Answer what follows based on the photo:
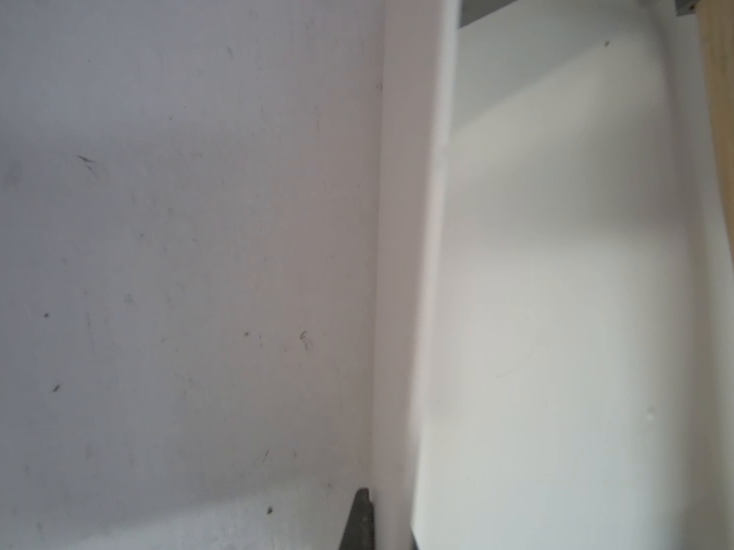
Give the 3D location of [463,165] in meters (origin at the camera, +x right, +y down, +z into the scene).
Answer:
(0.031, -0.033, 0.114)

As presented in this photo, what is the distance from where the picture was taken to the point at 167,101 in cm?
9.8

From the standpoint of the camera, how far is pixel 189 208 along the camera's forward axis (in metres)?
0.098

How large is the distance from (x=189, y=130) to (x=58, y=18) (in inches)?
1.63

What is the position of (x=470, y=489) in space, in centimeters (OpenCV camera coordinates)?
(3.5, 6.9, 11.4)

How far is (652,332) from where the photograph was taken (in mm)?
129

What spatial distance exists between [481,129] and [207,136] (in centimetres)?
8.7

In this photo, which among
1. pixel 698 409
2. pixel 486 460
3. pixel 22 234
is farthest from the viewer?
pixel 698 409

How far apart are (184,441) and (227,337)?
0.105ft

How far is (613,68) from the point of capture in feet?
0.417

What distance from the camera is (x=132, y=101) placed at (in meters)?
0.095

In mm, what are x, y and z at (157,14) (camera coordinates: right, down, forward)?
(-61, -71, 98)

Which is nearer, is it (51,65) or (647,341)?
(51,65)

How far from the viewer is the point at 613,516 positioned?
0.125 metres

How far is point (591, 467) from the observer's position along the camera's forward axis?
0.402ft

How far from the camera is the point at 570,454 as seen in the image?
120 mm

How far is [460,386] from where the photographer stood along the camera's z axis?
0.371ft

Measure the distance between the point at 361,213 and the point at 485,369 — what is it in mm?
63

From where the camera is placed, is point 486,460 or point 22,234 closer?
point 22,234

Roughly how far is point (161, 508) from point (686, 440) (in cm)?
18.9

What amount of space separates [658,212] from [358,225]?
11.0 cm

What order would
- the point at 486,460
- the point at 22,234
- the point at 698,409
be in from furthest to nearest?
the point at 698,409 → the point at 486,460 → the point at 22,234

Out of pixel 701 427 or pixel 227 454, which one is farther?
pixel 701 427
